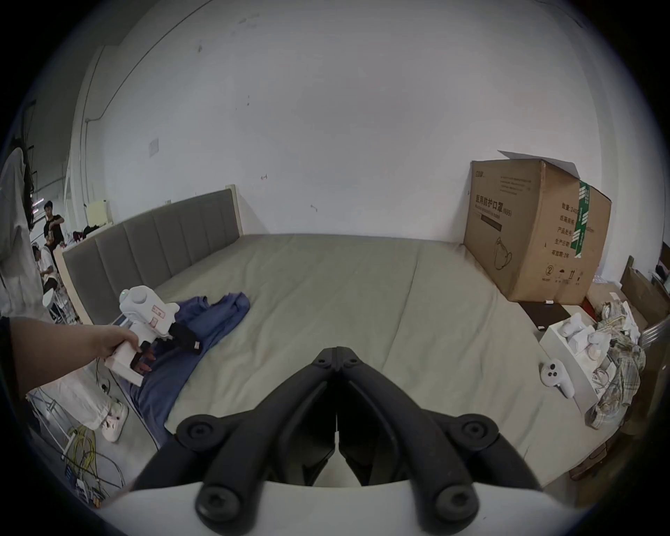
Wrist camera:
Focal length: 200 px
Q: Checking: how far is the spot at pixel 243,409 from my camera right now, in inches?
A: Approx. 11.3 in
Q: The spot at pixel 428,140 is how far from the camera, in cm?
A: Approx. 85.4 cm
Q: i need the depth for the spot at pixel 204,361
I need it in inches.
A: Approx. 14.9 in
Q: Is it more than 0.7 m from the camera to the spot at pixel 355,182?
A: Yep
